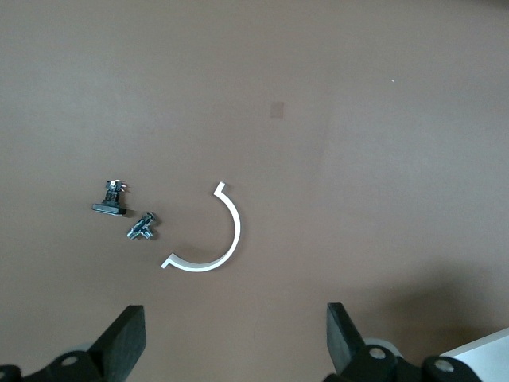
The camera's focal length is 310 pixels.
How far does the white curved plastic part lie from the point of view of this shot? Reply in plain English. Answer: 57.9 cm.
